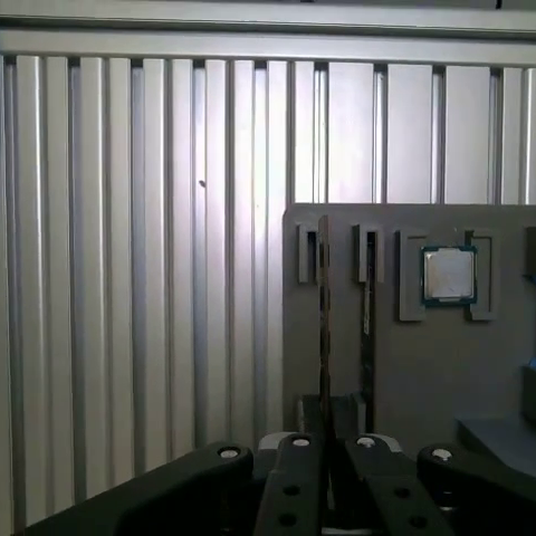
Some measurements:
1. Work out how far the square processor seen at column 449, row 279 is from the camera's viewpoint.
275 mm
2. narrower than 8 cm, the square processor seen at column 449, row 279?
Yes
